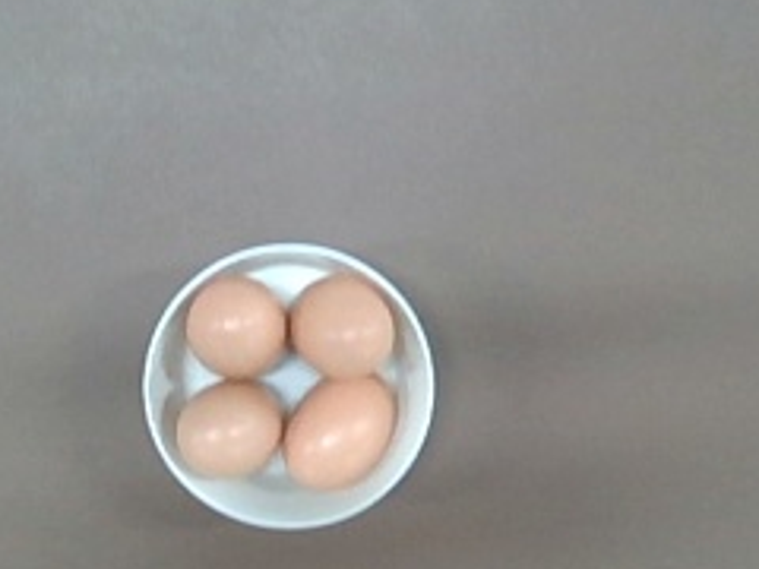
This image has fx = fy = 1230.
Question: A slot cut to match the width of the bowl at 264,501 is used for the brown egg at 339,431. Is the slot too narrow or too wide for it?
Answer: too wide

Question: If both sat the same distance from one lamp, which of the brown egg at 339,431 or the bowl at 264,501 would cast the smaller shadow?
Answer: the brown egg

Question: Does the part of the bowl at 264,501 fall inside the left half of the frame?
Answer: yes

